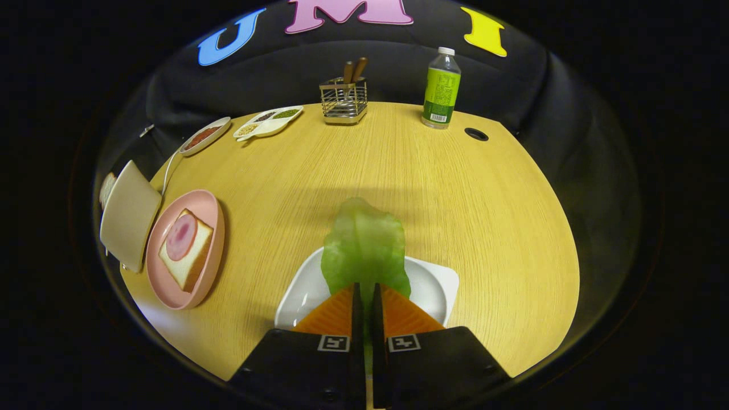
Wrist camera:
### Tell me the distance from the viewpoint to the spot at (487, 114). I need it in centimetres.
47.7 centimetres from the camera.

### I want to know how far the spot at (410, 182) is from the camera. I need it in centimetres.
The camera is 23.6 centimetres from the spot at (410, 182).

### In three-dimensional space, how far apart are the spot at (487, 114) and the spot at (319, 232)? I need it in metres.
About 0.699 metres apart.

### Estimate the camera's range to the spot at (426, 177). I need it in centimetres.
The spot at (426, 177) sits about 24.1 centimetres away.

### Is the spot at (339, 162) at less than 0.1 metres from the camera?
no

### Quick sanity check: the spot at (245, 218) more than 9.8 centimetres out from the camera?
yes

